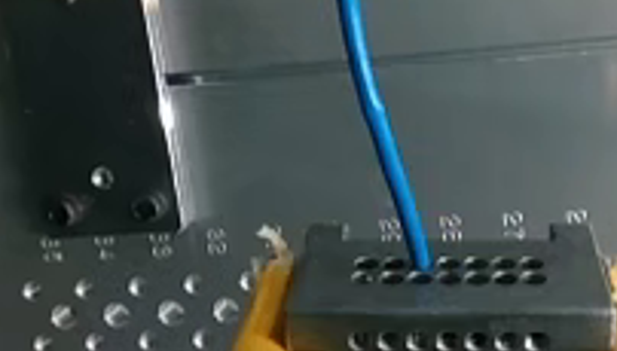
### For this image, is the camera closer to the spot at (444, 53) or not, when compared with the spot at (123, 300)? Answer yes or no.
Yes

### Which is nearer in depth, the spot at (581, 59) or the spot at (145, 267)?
Measured from the camera, the closer of the spot at (581, 59) and the spot at (145, 267) is the spot at (581, 59).

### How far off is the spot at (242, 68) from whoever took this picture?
The spot at (242, 68) appears at a camera distance of 0.297 metres.

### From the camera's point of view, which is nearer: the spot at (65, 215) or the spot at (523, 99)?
Weighing the spot at (65, 215) against the spot at (523, 99) for camera distance, the nearer is the spot at (523, 99).

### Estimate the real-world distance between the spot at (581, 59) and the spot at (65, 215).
The distance from the spot at (581, 59) to the spot at (65, 215) is 0.177 metres.

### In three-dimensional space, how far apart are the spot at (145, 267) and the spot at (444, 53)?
Straight-line distance, the spot at (145, 267) to the spot at (444, 53): 0.128 metres.

